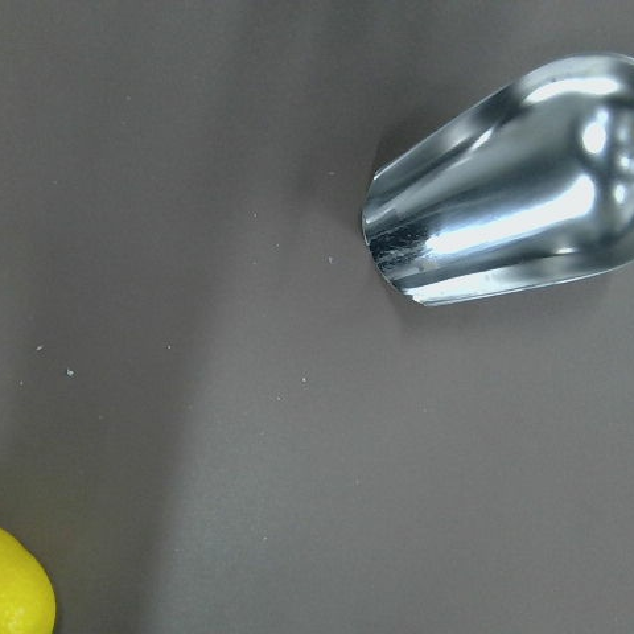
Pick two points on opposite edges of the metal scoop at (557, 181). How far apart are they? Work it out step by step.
Actual span ≈ 9.7 cm
Edge pixels: (504, 86), (607, 271)
Span in the image = √((607 − 504)² + (271 − 86)²) = 212 px
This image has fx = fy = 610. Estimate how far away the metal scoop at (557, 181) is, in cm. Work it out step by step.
Distance from the camera = focal length × actual span ÷ span in the image = 610 × 9.7 ÷ 212 = 27.9 cm
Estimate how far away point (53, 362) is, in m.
0.305
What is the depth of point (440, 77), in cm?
29.8
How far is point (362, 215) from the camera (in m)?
0.298
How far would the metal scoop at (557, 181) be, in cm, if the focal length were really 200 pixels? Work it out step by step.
Distance from the camera = focal length × actual span ÷ span in the image = 200 × 9.7 ÷ 212 = 9.2 cm
